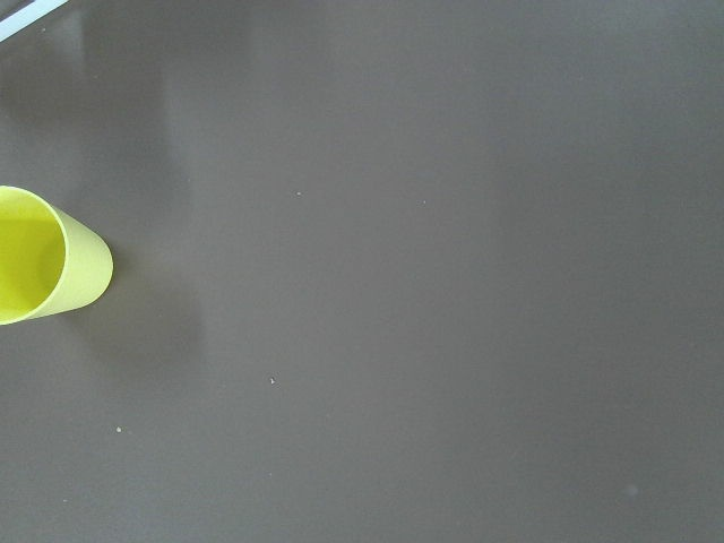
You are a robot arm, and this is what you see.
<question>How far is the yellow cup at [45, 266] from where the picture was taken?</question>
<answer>35.9 cm.</answer>
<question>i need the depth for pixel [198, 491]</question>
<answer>35.8 cm.</answer>
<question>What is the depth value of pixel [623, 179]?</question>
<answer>38.6 cm.</answer>
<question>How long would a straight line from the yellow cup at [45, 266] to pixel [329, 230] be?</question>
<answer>19.6 cm.</answer>
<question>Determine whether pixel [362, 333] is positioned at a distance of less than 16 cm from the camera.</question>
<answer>No.</answer>
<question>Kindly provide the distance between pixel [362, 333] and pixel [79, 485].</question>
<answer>21.7 cm.</answer>
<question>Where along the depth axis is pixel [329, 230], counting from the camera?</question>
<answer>37.4 cm.</answer>
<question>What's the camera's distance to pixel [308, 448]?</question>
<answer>36.3 cm.</answer>
